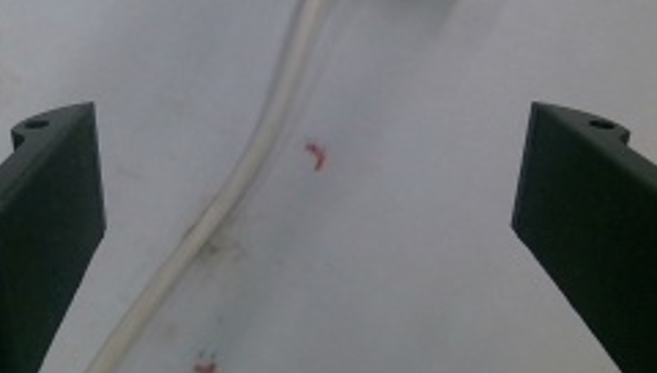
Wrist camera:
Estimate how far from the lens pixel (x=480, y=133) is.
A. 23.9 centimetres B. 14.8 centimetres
A
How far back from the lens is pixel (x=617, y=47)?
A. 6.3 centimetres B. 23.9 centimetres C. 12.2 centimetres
B
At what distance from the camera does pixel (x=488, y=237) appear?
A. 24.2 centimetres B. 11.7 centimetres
A
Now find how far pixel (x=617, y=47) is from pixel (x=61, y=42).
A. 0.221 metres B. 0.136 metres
A
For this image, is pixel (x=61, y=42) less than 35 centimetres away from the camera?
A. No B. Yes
B
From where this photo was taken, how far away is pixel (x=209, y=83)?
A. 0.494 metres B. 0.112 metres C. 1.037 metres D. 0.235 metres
D
